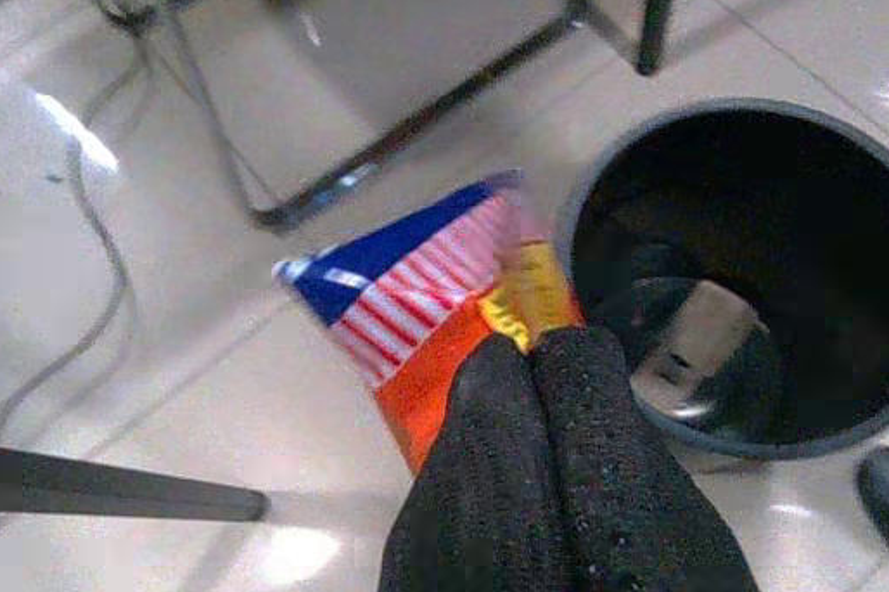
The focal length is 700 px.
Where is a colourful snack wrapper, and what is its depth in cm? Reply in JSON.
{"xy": [409, 295], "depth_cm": 11.6}
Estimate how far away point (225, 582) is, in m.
0.680
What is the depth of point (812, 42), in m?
0.828
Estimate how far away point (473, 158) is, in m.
0.813
